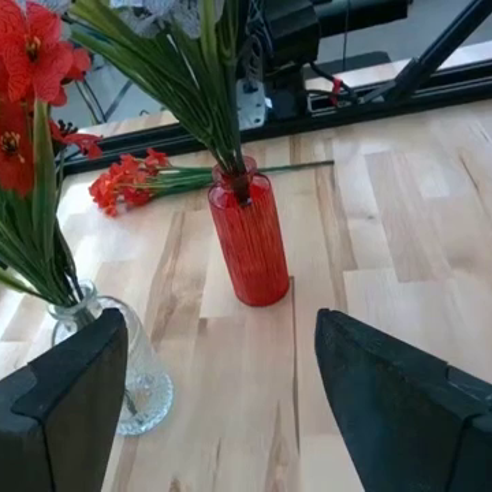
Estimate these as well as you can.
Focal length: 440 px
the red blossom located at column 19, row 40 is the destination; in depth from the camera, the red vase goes closer
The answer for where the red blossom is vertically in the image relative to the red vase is up.
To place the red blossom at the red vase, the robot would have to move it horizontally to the right in the image.
